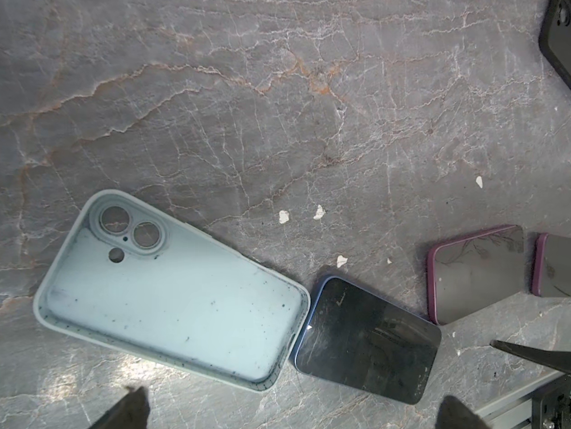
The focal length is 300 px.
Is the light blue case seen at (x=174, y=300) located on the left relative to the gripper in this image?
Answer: yes
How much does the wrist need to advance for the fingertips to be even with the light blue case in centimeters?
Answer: 9.0 centimetres
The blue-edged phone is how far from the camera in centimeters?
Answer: 24.7 centimetres
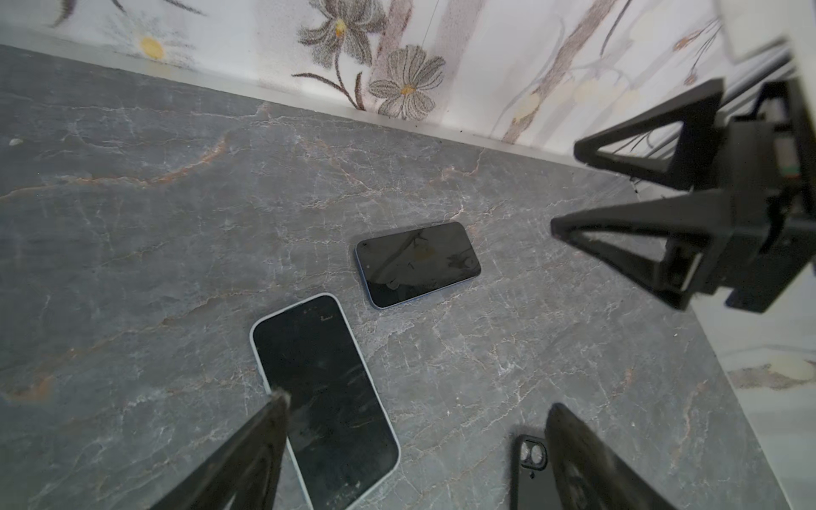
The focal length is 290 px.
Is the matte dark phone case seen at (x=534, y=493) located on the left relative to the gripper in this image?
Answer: no
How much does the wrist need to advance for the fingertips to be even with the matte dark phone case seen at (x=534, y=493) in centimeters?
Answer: 8.6 centimetres
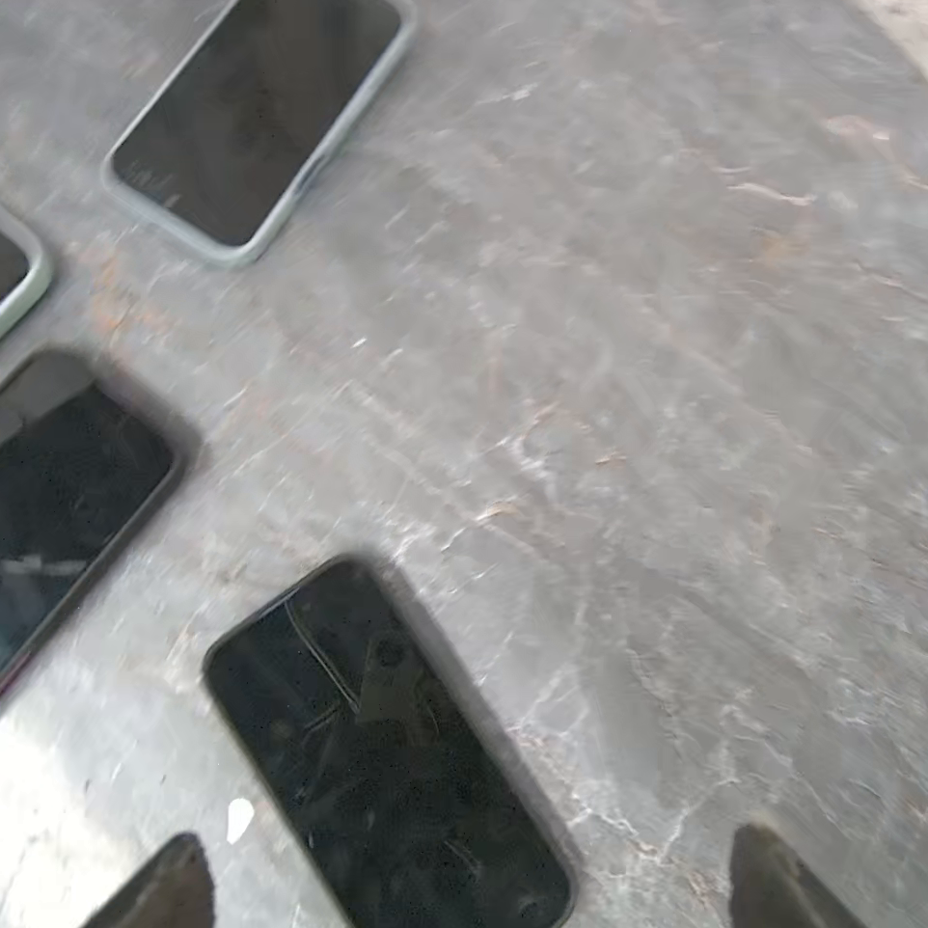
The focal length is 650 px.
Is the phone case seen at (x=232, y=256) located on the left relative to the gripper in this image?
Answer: yes
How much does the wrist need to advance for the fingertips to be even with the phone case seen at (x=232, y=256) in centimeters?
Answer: 22.9 centimetres
